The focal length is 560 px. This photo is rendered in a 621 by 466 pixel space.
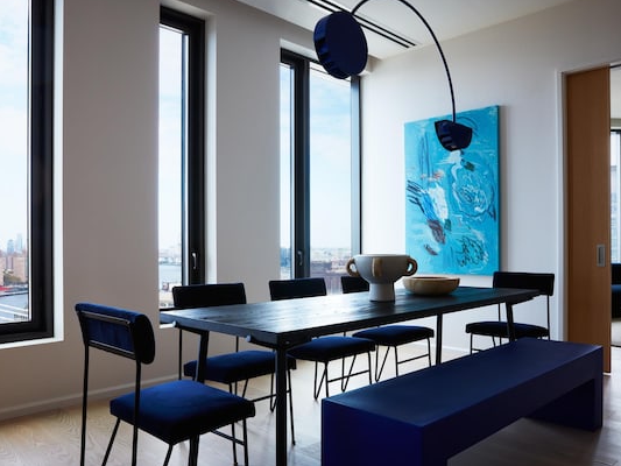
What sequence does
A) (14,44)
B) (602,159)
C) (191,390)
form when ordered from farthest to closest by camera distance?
(602,159), (14,44), (191,390)

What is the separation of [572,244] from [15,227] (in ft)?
13.7

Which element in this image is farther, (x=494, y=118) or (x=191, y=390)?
(x=494, y=118)

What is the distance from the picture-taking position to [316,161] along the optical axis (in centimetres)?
571

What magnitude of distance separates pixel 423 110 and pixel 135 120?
2.88 m

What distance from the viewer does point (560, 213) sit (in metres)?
4.62

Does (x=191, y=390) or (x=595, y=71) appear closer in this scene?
(x=191, y=390)

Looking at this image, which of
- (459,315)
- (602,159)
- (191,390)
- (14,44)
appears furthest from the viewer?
(459,315)

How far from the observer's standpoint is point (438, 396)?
2.25 meters

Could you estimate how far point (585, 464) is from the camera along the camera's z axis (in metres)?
2.68

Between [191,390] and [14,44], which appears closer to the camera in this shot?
[191,390]

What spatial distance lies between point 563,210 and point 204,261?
2972mm

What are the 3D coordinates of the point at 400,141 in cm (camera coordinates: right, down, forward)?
(93, -94, 579)

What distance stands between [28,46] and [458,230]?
3.79m

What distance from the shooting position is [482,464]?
269 centimetres

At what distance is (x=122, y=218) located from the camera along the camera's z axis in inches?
156

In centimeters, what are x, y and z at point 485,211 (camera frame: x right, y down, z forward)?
(158, -20, 508)

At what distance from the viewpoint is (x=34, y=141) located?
3684mm

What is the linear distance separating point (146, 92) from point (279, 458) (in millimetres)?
2934

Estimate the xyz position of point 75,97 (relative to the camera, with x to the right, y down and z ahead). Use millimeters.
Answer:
(-1549, -894, 3694)

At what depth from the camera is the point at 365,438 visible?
2.06 m

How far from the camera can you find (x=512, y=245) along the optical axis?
4.97 metres

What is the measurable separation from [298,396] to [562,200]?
2666 mm
